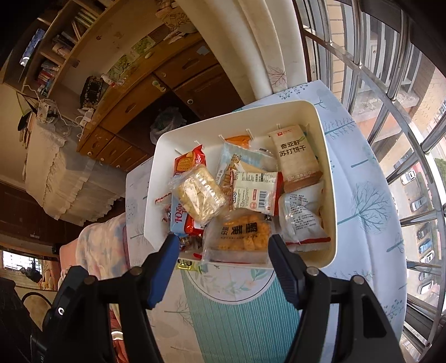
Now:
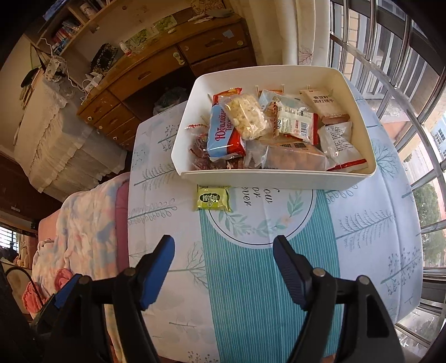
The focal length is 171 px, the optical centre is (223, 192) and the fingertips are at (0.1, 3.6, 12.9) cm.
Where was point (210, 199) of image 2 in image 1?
[185, 263]
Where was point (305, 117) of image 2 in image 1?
[265, 183]
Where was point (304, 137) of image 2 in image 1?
[262, 210]
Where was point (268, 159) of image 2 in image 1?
[216, 249]
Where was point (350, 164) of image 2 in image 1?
[312, 241]
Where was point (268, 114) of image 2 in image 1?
[225, 183]
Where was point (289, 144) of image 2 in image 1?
[241, 226]
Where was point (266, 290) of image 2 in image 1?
[236, 334]
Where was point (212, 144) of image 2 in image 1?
[173, 225]
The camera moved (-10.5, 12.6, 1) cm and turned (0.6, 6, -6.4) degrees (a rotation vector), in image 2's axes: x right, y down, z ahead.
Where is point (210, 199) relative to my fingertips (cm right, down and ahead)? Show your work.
In image 1: (185, 263)
Lens distortion: too large to triangulate
Estimated depth ≈ 30.5 cm
Right of the camera = (x - centre x) · depth / focal length = (210 - 223) · 30.5 / 171 = -2.3 cm
Down from the camera = (y - centre y) · depth / focal length = (199 - 192) · 30.5 / 171 = 1.2 cm
Offset = (right, down, depth) - fingertips = (-2.3, 1.2, 30.5) - (0.1, 3.6, 12.9) = (-2.4, -2.4, 17.6) cm
Between the fingers? no
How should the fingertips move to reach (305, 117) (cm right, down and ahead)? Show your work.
In image 1: (265, 183)
Lens distortion: too large to triangulate
Estimated depth ≈ 25.6 cm
Right of the camera ≈ 14.4 cm
Down from the camera ≈ -13.2 cm
Offset = (right, down, depth) - fingertips = (14.4, -13.2, 25.6) - (0.1, 3.6, 12.9) = (14.3, -16.8, 12.7) cm
Between the fingers? no
